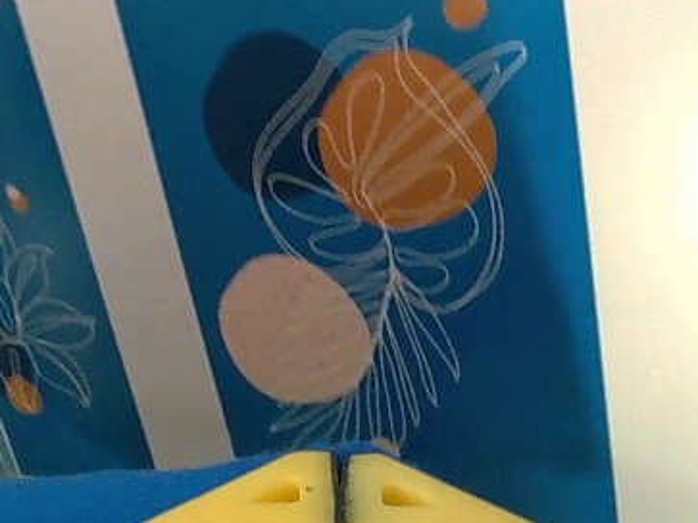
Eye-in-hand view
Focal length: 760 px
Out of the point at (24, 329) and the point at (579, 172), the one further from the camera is the point at (24, 329).
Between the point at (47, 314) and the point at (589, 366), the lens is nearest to the point at (589, 366).
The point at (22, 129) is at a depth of 817 mm.
